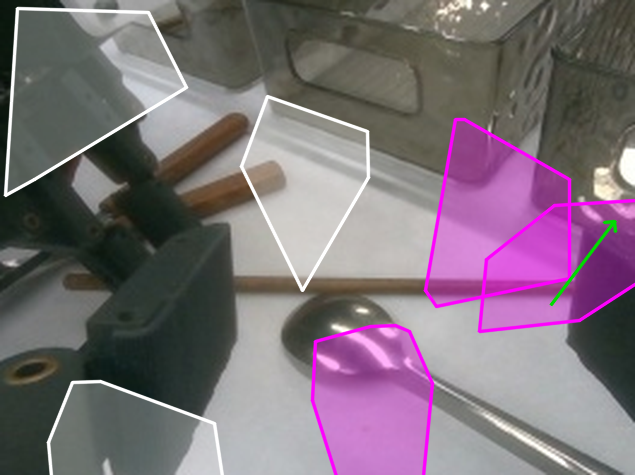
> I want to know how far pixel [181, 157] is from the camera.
The depth of pixel [181, 157] is 293 millimetres.
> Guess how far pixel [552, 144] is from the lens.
The camera is separated from pixel [552, 144] by 209 millimetres.
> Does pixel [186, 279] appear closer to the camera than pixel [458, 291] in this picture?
Yes
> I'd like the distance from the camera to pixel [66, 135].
Pixel [66, 135] sits 211 millimetres from the camera.
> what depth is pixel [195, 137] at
Pixel [195, 137] sits 304 millimetres from the camera.
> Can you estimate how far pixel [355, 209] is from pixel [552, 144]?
Measured point to point, pixel [552, 144] and pixel [355, 209] are 96 millimetres apart.
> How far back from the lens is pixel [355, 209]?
The photo places pixel [355, 209] at a depth of 259 millimetres.
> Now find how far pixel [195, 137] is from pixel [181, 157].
The real-world distance between pixel [181, 157] and pixel [195, 137] is approximately 18 millimetres.
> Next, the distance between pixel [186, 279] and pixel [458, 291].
Measured point to point, pixel [186, 279] and pixel [458, 291] are 156 millimetres apart.
